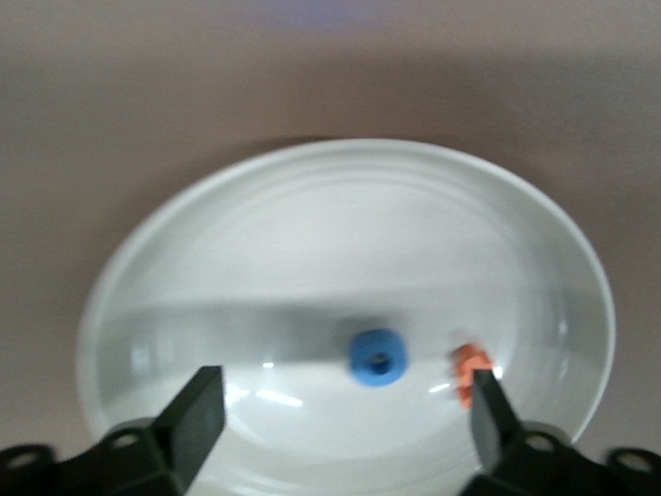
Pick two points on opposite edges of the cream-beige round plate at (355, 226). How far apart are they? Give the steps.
Physical size ≈ 18.4 cm
Opposite edges: (83, 319), (614, 319)
Size in pixels = 614 − 83 = 531 px
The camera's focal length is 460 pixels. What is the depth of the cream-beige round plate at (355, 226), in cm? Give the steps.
Depth = focal length × physical size / size in pixels = 460 × 18.4 / 531 = 15.9 cm
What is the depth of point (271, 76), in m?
0.149
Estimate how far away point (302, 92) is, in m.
0.152
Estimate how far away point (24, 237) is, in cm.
16.1
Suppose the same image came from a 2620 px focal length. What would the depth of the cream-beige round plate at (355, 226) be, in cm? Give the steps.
Depth = focal length × physical size / size in pixels = 2620 × 18.4 / 531 = 90.8 cm
